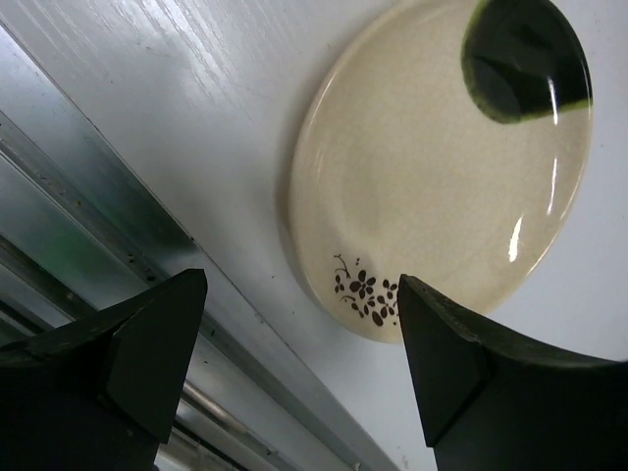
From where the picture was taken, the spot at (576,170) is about 19.1 cm away.
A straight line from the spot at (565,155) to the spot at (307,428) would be 19.5 cm long.
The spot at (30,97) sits 11.2 cm from the camera.
